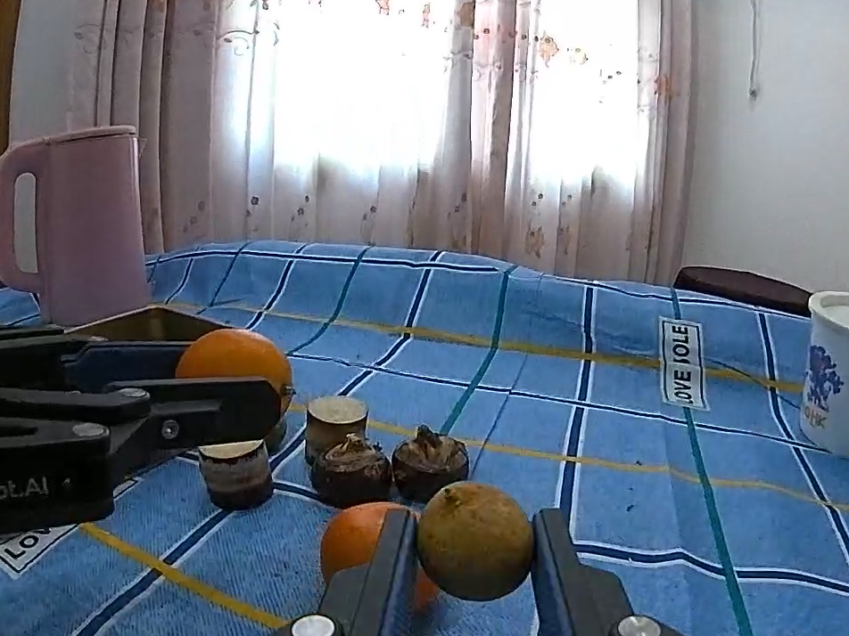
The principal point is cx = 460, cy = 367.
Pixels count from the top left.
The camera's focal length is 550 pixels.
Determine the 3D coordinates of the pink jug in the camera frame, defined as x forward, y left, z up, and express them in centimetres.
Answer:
47.6, 41.5, 12.3
